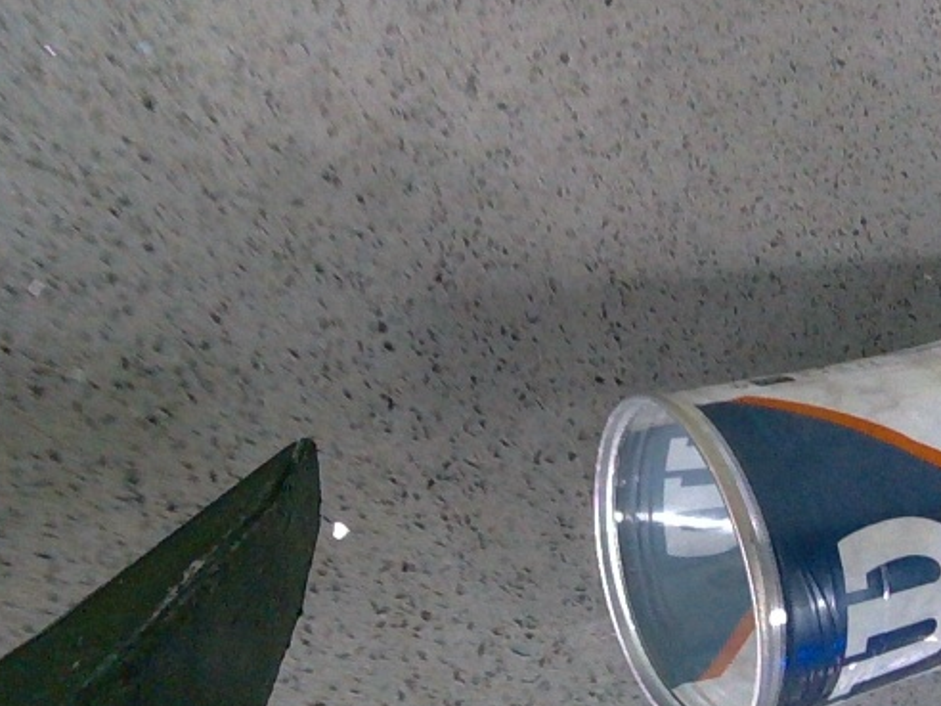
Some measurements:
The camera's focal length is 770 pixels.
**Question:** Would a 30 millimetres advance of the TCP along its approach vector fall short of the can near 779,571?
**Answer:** no

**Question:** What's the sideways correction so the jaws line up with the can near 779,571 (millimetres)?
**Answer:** 31 right

